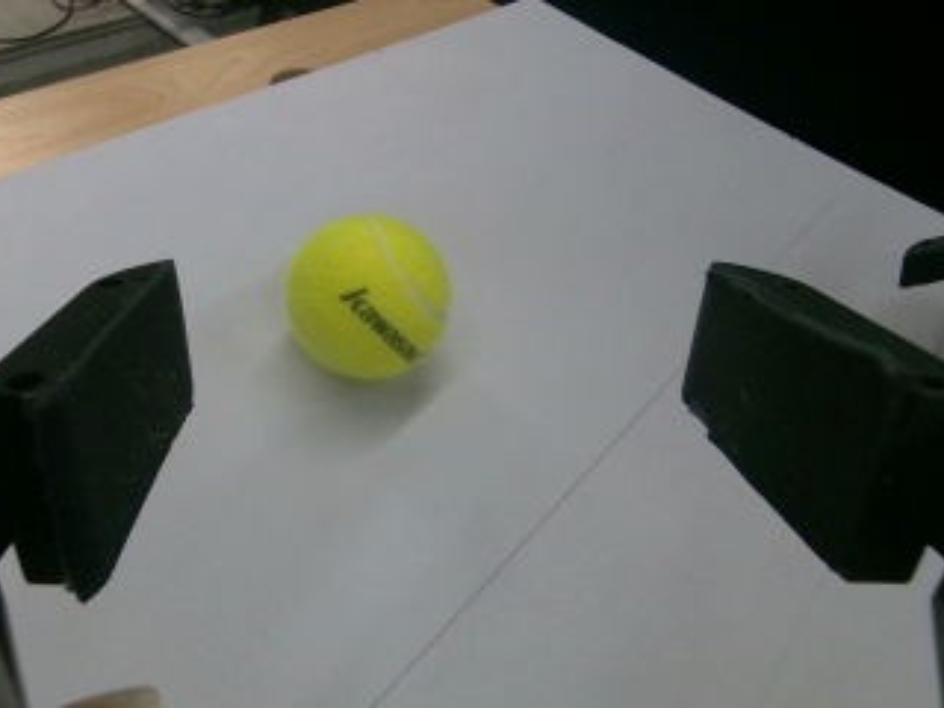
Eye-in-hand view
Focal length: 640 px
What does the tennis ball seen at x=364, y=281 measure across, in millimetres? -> 62 millimetres
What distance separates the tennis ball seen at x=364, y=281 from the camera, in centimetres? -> 23.0 centimetres
